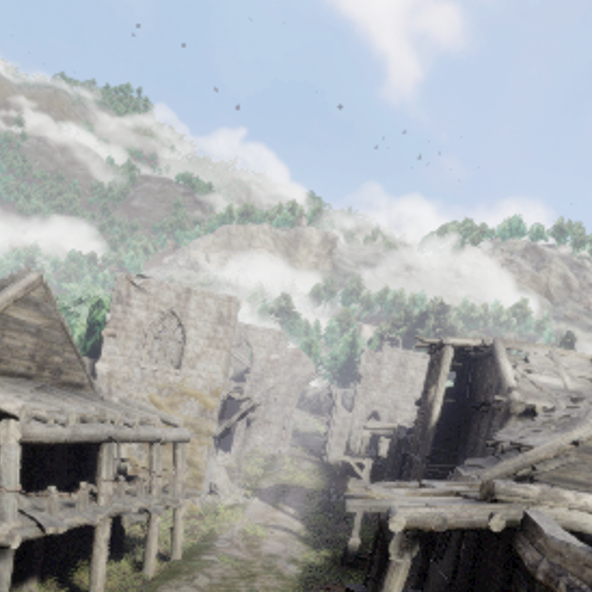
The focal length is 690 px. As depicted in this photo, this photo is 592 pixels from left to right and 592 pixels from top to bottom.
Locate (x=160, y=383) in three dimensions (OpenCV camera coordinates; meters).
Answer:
(-6.59, 4.79, 36.80)

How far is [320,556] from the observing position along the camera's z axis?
98.3 feet

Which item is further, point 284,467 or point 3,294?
point 284,467

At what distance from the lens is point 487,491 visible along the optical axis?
1217cm

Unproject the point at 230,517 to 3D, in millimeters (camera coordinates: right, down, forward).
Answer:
(-3195, 11231, 34275)

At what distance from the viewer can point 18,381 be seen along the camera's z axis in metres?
20.2

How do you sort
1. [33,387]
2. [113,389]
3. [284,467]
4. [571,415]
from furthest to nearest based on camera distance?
[284,467]
[113,389]
[33,387]
[571,415]

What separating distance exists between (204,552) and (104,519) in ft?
28.9

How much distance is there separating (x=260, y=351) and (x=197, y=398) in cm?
2477

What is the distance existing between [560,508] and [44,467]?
1490 centimetres

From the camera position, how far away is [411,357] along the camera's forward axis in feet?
200

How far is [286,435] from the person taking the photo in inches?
2365

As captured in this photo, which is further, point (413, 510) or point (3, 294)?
point (3, 294)

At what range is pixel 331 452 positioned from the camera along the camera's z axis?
5973cm

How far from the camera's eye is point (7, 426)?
16.4 meters

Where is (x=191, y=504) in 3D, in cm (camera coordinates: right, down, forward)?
(-522, 1090, 3563)

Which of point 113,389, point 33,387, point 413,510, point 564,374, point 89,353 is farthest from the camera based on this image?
point 89,353

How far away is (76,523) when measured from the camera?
1811cm

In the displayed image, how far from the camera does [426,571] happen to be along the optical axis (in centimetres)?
2089

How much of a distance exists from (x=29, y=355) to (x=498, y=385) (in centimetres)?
1687

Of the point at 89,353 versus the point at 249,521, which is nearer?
the point at 249,521

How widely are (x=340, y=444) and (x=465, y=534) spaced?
1740 inches

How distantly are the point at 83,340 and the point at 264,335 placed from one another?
1909cm
